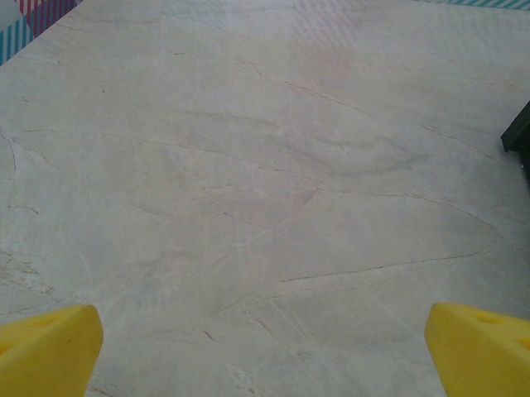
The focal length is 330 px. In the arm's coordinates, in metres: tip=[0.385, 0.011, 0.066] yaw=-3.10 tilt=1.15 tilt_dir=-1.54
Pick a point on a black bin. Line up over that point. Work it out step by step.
Black bin: at (518, 136)
Going straight down, the gripper lands at: (257, 364)
Error right in the picture: about 0.154 m
Error up in the picture: about 0.118 m
Picture right, in the arm's axes = (cos(yaw), sin(yaw)) = (cos(-3.10), sin(-3.10)) = (-0.999, -0.042)
Picture up, in the arm's axes = (-sin(yaw), cos(yaw)) = (0.042, -0.999)
Move = error right * picture right + error up * picture up = 0.154 * (-0.999, -0.042) + 0.118 * (0.042, -0.999) = (-0.149, -0.124) m
Goal = tip + move = (0.385, 0.011) + (-0.149, -0.124) = (0.236, -0.113) m
Distance to move = sqrt((-0.149)^2 + (-0.124)^2) = 0.194 m
Already lined up (within 0.02 m)? 0.194 >= 0.02, so no
